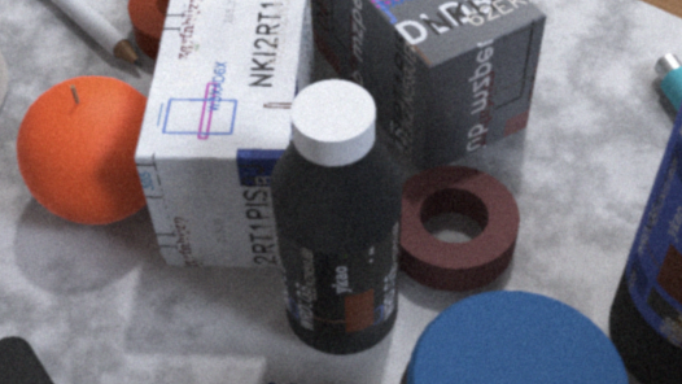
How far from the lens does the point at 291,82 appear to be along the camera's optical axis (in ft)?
1.465

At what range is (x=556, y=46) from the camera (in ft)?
1.868

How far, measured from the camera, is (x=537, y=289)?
18.47 inches

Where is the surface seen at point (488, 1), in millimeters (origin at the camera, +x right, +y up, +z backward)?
(68, 88, -479)

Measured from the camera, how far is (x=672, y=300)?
38.9 cm

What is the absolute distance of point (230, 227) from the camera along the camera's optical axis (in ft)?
1.498

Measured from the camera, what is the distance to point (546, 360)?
31.7cm

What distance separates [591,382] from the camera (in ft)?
1.023

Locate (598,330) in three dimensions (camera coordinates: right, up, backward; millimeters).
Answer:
(81, -44, -323)

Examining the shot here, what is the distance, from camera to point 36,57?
1.887ft
